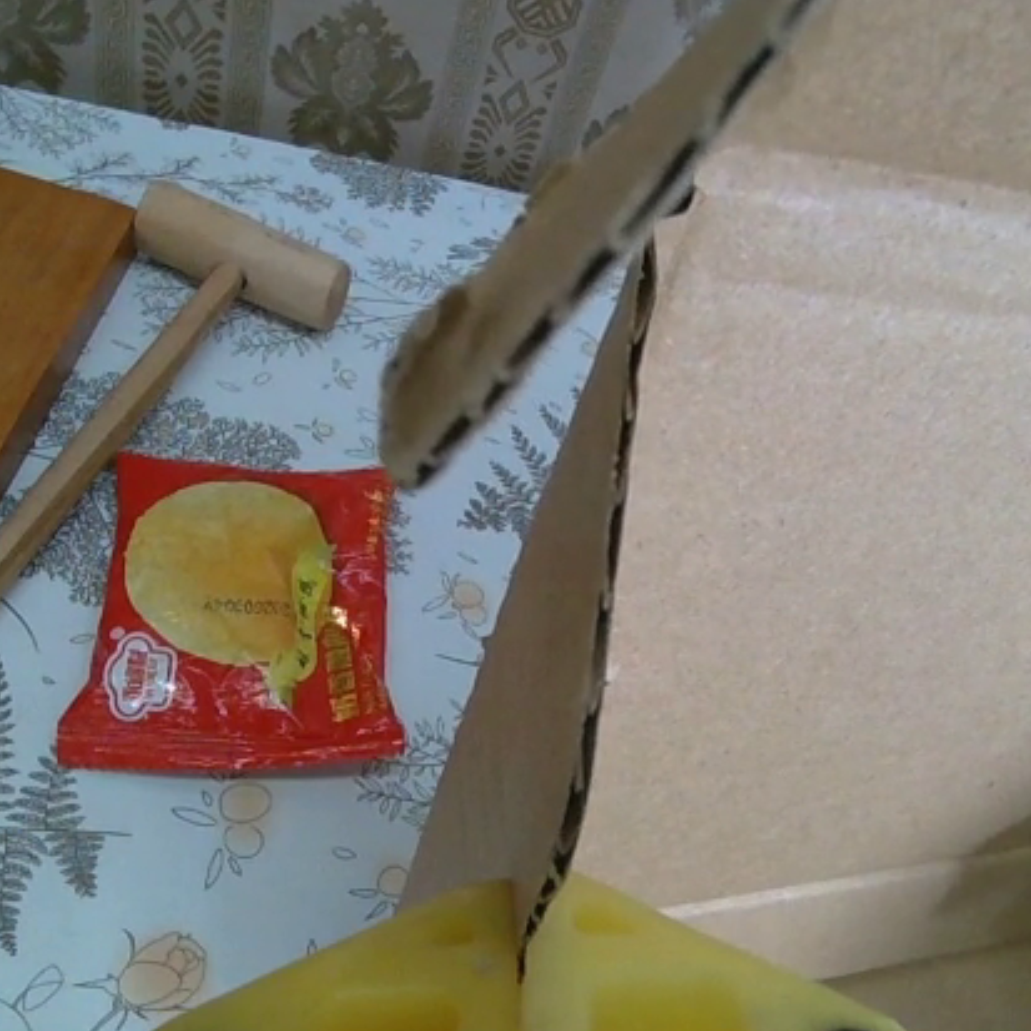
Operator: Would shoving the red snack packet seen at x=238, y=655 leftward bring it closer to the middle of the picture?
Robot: no
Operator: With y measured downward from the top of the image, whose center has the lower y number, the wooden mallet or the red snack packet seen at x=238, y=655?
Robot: the wooden mallet
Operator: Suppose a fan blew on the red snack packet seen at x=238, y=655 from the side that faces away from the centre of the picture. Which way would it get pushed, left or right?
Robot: right
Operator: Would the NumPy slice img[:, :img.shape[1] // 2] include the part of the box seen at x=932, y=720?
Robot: no
